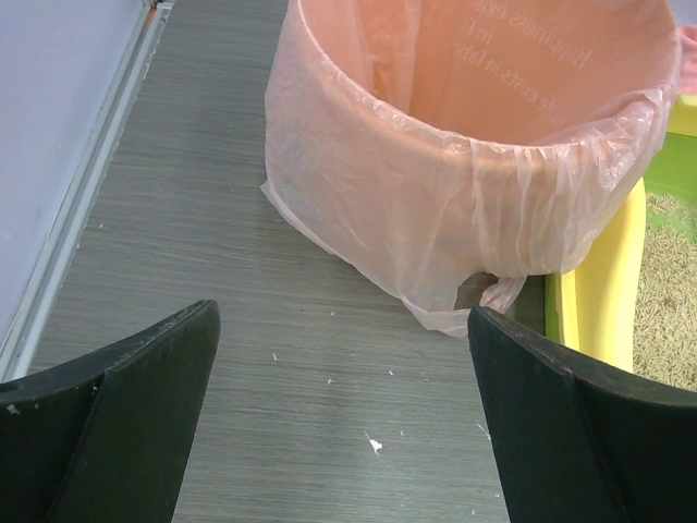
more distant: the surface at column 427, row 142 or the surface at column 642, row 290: The surface at column 642, row 290.
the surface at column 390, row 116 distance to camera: 21.0 cm.
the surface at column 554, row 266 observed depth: 29.0 cm.
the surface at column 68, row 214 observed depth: 48.1 cm.
